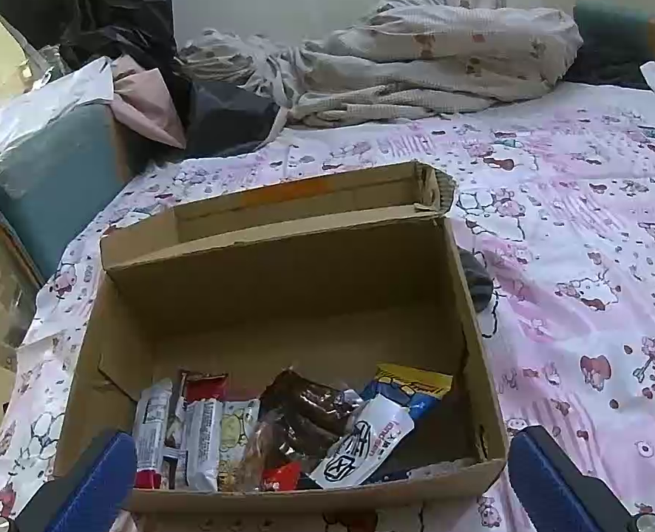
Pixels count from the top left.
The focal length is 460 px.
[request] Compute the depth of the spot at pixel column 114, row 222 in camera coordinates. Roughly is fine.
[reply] Around 76 centimeters
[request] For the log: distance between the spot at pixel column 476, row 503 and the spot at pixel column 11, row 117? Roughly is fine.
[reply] Around 121 centimeters
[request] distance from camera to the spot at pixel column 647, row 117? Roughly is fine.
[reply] Around 78 centimeters
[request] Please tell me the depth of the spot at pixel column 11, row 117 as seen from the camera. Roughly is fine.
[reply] Around 89 centimeters
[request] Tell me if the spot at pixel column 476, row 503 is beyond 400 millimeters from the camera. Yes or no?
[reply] No
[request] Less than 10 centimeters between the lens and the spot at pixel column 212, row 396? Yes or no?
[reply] No
